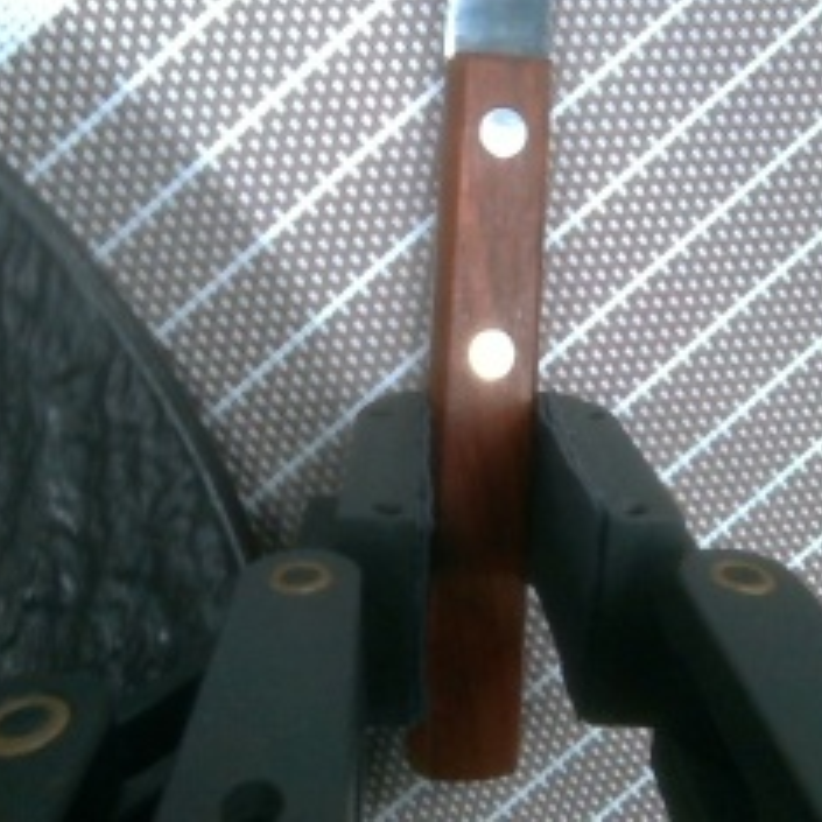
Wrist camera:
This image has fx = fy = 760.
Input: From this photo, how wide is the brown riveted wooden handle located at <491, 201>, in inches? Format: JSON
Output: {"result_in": 0.4}
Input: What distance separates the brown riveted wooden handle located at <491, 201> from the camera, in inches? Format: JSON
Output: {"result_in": 3.2}
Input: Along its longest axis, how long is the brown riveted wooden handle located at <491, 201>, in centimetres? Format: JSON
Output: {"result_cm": 8.2}
